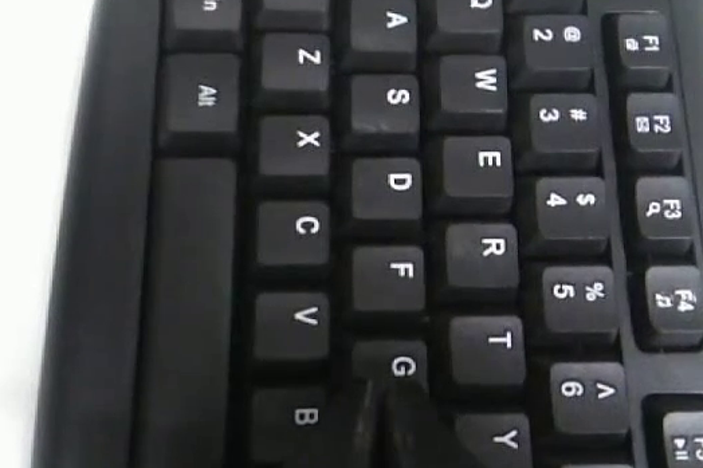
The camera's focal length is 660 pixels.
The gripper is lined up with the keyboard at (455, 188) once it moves two centimetres right and four centimetres up.
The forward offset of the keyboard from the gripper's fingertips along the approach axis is three centimetres.
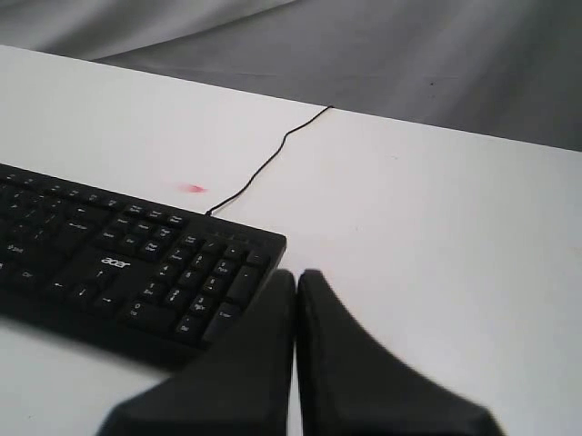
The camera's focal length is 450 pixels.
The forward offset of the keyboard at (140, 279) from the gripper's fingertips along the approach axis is twenty centimetres.
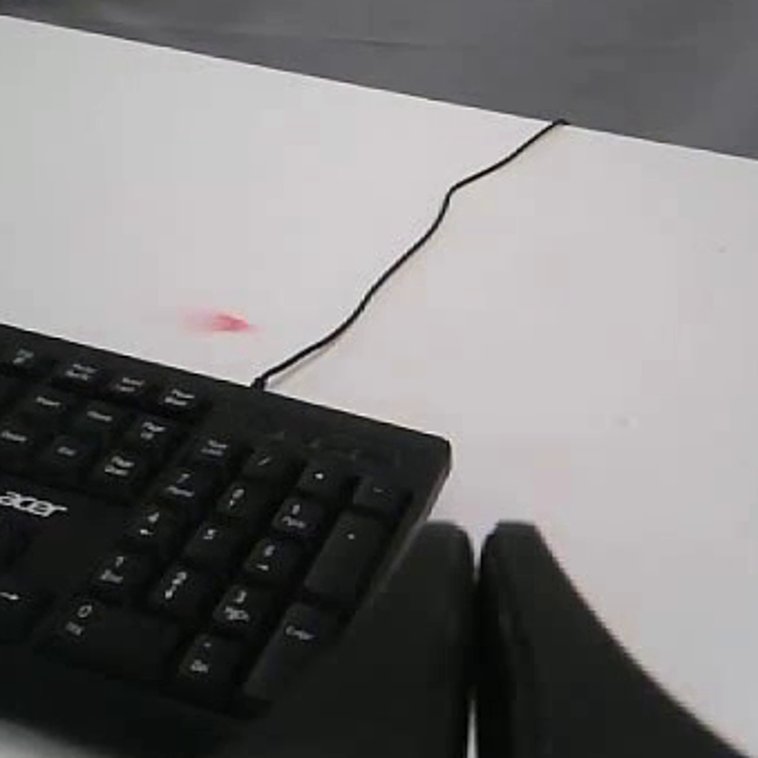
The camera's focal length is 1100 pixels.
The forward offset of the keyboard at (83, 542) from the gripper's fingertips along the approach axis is twenty centimetres.
